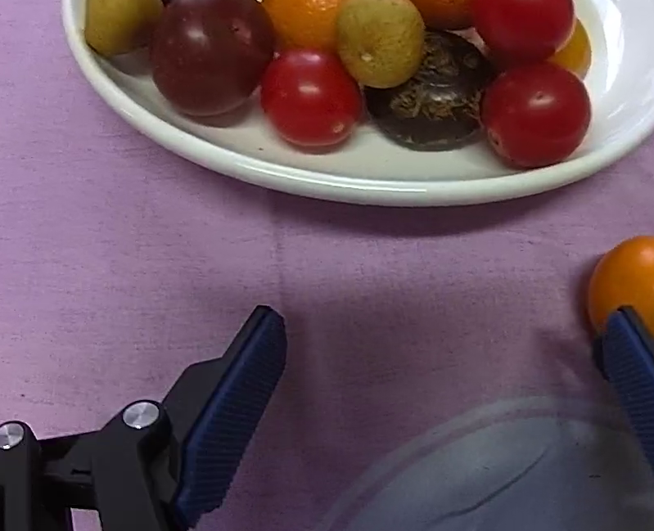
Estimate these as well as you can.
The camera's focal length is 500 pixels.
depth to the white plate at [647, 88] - 0.143 m
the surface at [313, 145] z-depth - 0.140 m
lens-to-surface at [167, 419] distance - 0.085 m
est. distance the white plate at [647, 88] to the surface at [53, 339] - 0.212 m
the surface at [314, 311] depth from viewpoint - 0.141 m
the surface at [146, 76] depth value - 0.150 m
